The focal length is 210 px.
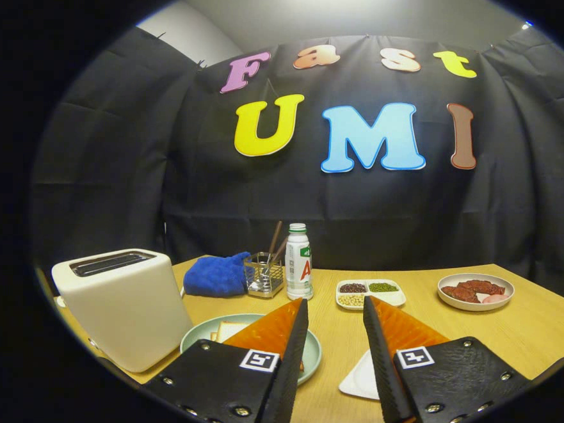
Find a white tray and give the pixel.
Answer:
(361, 379)

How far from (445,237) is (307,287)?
49.8 cm

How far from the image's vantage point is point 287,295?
19.31 inches

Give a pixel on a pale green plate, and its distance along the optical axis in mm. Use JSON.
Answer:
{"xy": [200, 332], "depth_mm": 273}

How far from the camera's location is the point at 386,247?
61.0 cm

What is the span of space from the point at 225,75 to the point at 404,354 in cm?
132.7

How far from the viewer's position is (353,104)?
643mm

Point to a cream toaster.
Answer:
[123,305]

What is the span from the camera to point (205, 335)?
0.895 feet

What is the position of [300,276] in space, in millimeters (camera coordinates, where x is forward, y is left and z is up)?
(445, -36, -164)

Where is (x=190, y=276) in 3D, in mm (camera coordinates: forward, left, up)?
(469, 239, -177)

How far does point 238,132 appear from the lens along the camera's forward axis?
2.713ft

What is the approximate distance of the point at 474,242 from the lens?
1.598 ft

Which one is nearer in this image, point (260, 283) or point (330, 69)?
point (260, 283)

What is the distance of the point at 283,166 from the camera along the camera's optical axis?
744 mm

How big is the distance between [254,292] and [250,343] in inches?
16.89

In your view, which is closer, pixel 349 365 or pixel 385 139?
pixel 349 365

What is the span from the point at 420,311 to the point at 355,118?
27.59 inches

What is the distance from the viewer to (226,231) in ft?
2.74

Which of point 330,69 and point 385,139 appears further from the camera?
point 330,69

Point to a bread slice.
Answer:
[229,328]
